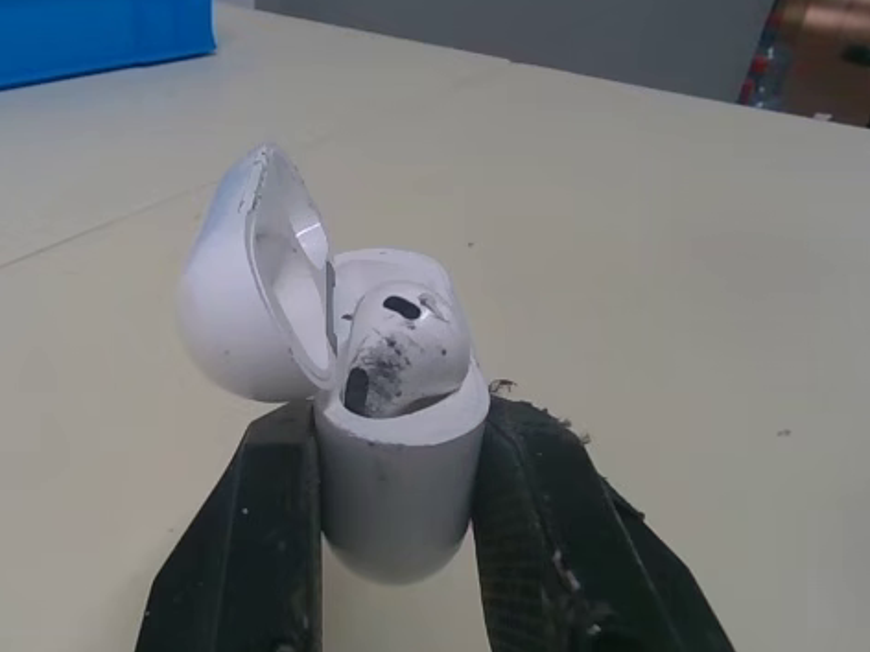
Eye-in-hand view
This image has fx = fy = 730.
<question>In the real world, how wide is the earbud at x=406, y=352, in metres?</question>
<answer>Roughly 0.013 m</answer>
